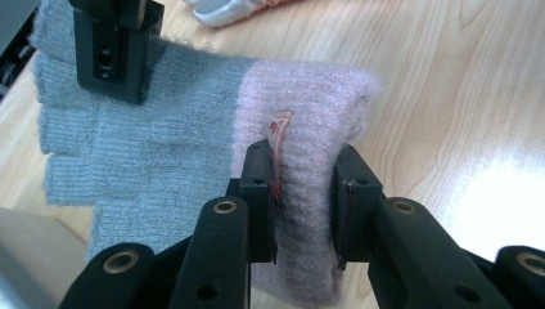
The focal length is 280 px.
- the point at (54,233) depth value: 219 mm
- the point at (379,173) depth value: 175 mm
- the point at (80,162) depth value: 126 mm
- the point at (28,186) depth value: 287 mm
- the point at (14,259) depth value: 154 mm
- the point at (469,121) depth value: 167 mm
